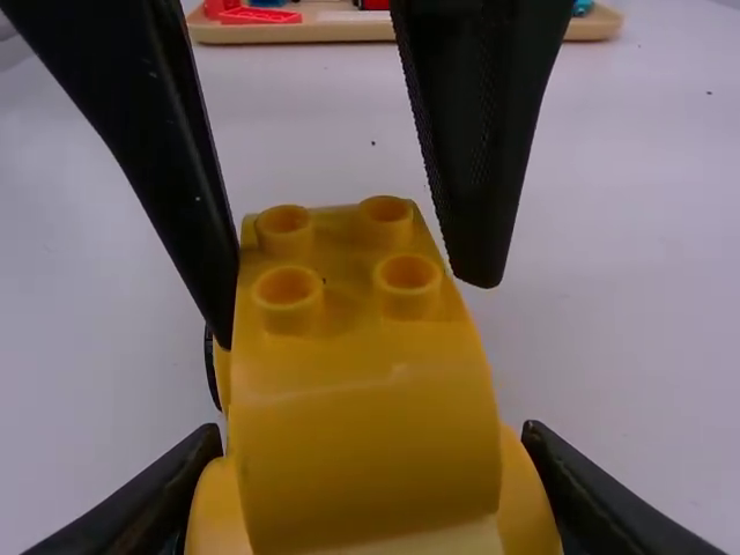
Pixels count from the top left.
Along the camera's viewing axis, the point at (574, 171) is 21 cm out.
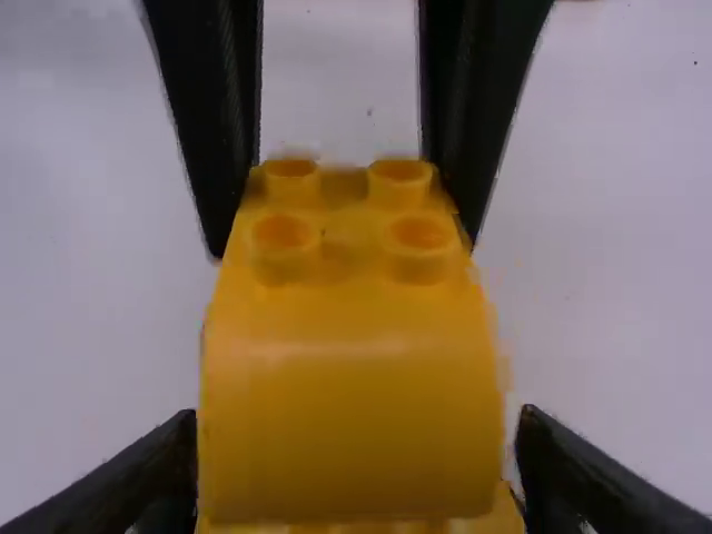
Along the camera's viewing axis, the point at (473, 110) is 6 cm out.
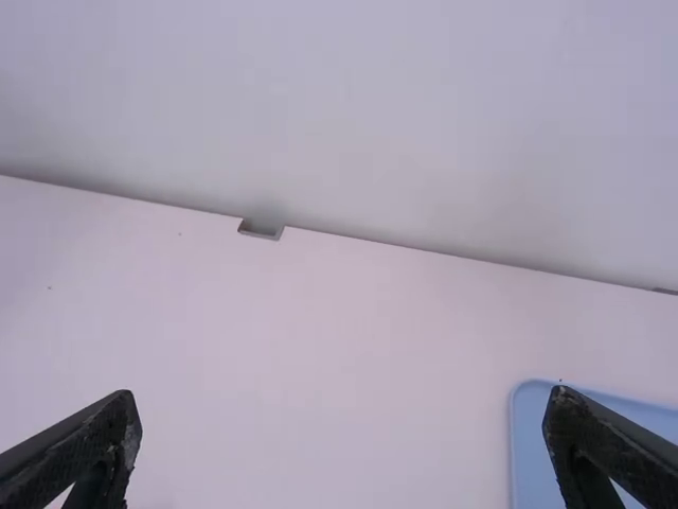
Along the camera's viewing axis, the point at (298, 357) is 48 cm out.
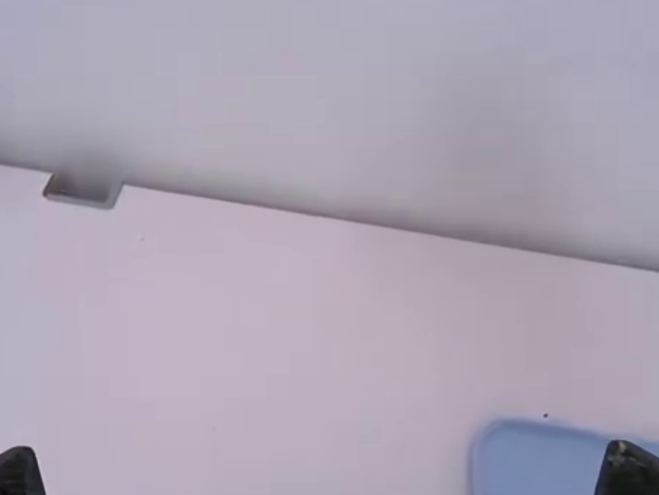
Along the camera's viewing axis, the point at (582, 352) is 47 cm out.
